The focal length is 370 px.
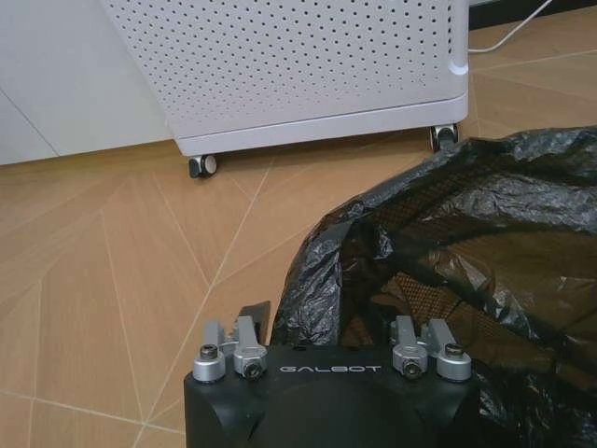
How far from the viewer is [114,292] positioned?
65.5 centimetres

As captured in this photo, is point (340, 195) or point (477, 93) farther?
point (477, 93)

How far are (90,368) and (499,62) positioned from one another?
102.5 centimetres

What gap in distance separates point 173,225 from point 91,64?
0.348 m

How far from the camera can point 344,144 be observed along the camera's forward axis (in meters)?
0.764

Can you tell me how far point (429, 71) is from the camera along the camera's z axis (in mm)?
533

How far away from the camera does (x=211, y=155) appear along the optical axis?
799 mm

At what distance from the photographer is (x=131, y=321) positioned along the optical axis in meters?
0.594

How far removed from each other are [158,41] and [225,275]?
411 millimetres

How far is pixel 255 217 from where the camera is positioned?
2.273ft

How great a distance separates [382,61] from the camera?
21.30 inches

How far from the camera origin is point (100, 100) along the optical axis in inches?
30.50

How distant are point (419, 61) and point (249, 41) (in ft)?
0.856

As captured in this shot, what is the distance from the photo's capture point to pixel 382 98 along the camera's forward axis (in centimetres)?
58.4

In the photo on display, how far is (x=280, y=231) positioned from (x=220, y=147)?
0.242 metres

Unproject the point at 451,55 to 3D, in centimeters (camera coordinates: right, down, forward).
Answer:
(21.9, -24.7, 51.9)

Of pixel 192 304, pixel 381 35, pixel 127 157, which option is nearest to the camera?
pixel 381 35

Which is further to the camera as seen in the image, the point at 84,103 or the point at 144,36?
the point at 84,103

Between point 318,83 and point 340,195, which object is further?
point 340,195

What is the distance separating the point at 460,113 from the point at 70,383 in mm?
721

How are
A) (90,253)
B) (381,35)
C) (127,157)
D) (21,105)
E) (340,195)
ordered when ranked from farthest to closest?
(127,157), (21,105), (90,253), (340,195), (381,35)

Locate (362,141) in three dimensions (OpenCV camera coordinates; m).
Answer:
(0.132, -0.180, 0.754)

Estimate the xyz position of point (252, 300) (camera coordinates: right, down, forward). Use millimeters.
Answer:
(-70, 107, 559)
